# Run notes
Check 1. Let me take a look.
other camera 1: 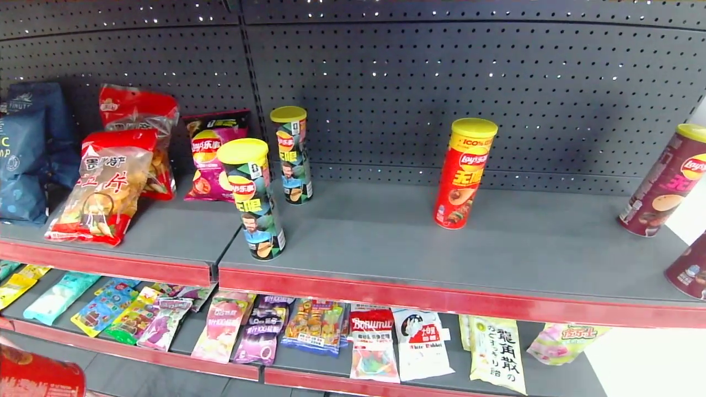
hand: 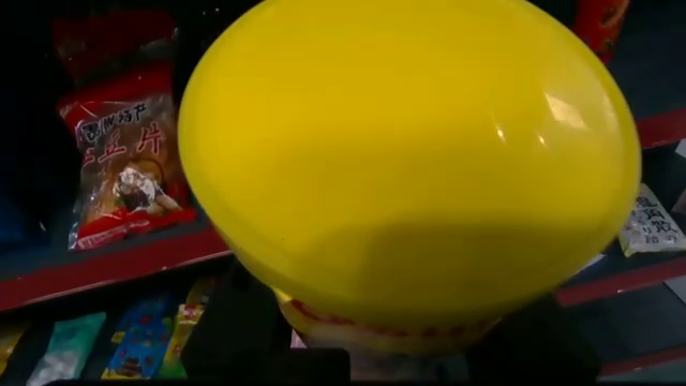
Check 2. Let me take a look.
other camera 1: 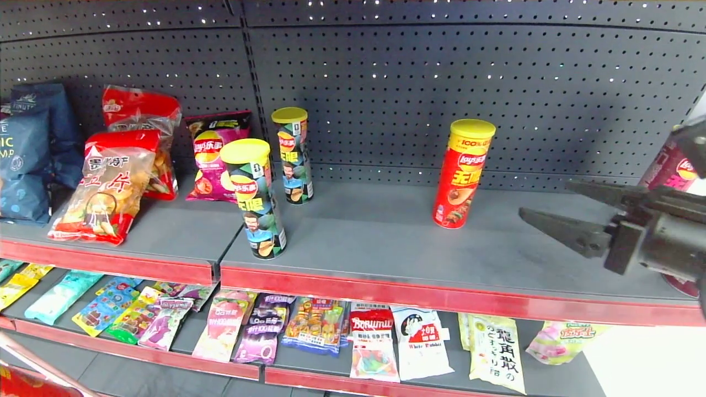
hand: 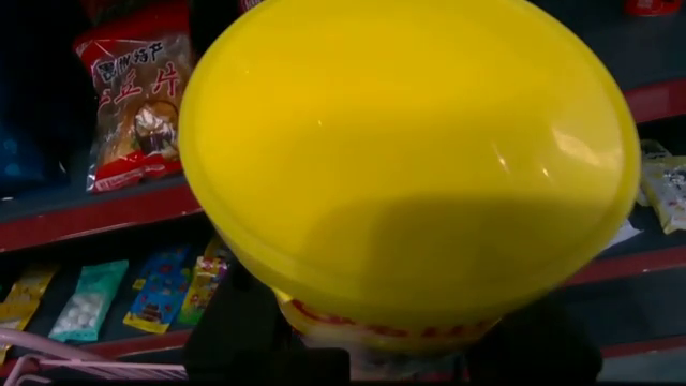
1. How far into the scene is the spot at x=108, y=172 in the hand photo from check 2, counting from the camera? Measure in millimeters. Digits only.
477
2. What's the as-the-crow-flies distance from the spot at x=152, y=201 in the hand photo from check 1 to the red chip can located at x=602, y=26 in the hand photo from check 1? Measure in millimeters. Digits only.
708
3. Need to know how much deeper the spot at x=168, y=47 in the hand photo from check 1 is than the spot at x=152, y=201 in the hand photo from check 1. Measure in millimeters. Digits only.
110
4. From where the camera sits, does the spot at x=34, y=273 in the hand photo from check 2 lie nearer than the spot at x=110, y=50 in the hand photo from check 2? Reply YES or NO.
NO
